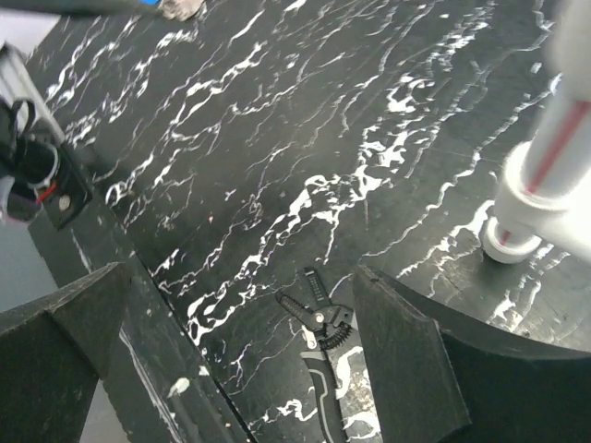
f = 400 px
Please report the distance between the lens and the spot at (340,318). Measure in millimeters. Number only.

362

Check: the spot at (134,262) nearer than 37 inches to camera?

Yes.

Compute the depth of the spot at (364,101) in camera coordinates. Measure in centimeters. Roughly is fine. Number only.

42

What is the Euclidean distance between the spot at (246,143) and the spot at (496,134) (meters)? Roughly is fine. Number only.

0.25

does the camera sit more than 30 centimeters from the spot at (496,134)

Yes.

